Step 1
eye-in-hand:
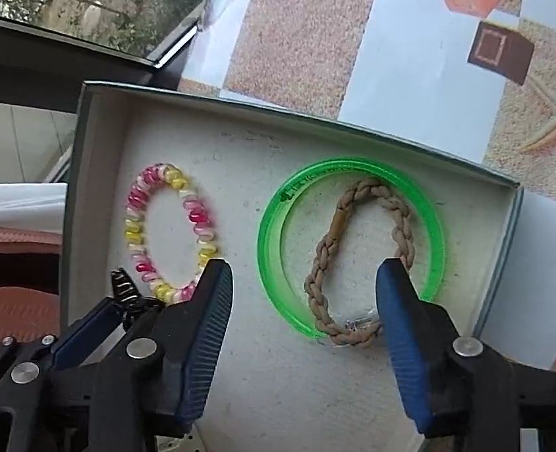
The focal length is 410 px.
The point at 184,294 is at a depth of 8.0 in.
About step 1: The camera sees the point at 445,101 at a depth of 5.7 in.
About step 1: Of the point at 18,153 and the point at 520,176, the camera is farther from the point at 18,153.
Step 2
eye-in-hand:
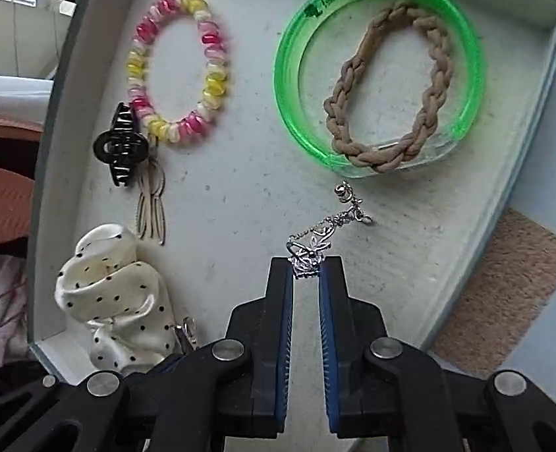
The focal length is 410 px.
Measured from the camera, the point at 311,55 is 5.9 in away.
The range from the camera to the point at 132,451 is 2.8 in.
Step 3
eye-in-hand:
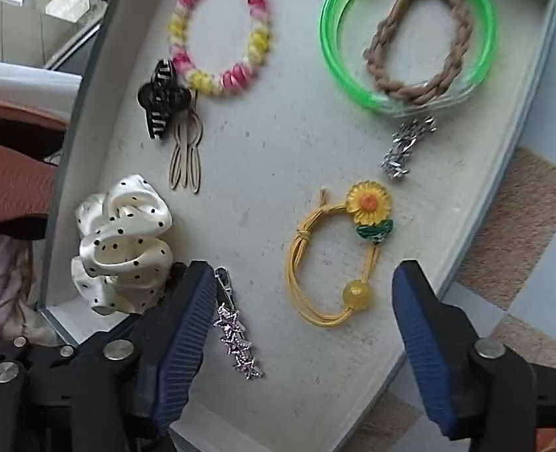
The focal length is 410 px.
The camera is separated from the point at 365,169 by 6.9 in.
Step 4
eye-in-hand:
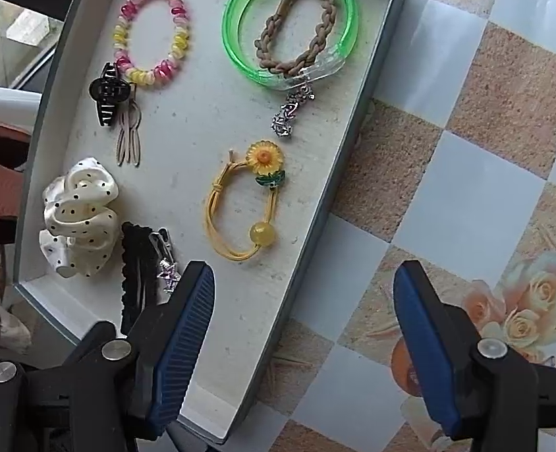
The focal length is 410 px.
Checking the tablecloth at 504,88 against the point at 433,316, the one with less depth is the point at 433,316.
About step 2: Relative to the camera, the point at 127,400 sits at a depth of 2.9 in.
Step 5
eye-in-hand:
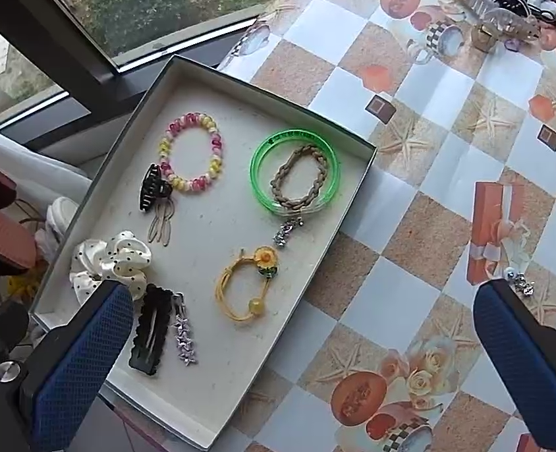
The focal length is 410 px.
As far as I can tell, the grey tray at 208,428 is 13.2 in from the camera.
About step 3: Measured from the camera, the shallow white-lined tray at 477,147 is 6.0 in away.
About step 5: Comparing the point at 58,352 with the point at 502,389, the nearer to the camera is the point at 58,352.
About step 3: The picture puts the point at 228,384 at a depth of 8.9 in.
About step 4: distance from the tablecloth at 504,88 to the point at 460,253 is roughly 3.6 in
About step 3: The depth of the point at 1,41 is 99.2 in.
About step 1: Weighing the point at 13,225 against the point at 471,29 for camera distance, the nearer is the point at 471,29.
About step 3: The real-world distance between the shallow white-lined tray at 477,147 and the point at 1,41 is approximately 143.8 in.
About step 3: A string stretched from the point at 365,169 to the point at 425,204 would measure 1.2 in.
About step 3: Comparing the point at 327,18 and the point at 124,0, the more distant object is the point at 124,0.
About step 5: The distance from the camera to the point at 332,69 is 14.5 in.
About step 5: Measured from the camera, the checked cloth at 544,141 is 13.1 in away.
